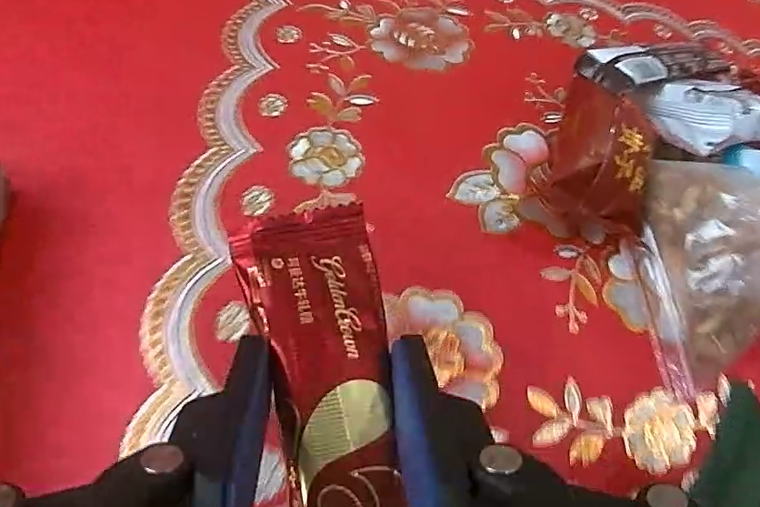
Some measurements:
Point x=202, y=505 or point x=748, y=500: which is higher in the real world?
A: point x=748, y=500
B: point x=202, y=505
B
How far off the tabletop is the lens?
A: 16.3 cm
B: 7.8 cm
A
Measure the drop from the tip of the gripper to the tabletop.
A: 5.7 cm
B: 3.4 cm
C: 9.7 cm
B
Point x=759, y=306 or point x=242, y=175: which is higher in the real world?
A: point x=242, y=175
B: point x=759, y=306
B
